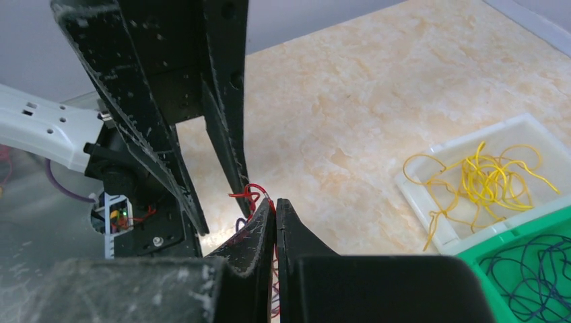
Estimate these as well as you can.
Question: Find the depth of the spot at 310,36.
Answer: 63.8 cm

Question: Please give distance of the spot at 485,45 from the spot at 42,157.
Answer: 87.0 cm

Question: The spot at 22,68 farther than the spot at 361,139 by?
Answer: 7.2 cm

